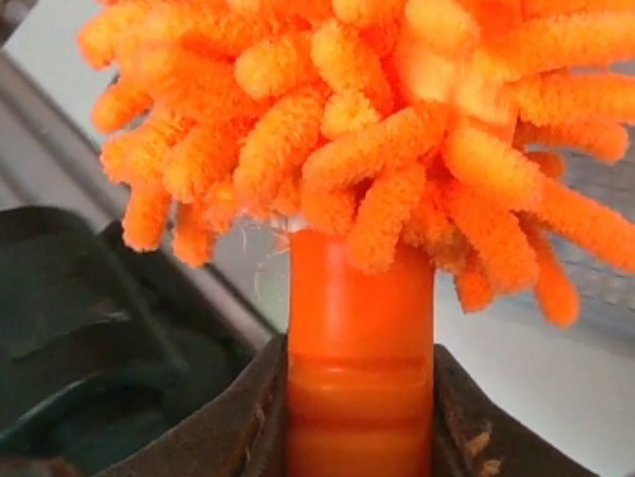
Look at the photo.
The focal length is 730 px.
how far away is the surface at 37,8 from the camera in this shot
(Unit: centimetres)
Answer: Roughly 45 centimetres
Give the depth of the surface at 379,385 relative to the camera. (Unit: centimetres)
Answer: Roughly 11 centimetres
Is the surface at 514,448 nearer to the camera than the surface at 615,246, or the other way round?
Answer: The surface at 514,448
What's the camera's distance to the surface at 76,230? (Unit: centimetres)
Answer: Roughly 24 centimetres
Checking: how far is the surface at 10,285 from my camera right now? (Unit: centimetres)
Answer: Roughly 21 centimetres
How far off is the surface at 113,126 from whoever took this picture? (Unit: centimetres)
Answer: Roughly 12 centimetres
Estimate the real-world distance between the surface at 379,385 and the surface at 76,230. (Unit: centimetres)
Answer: Roughly 16 centimetres
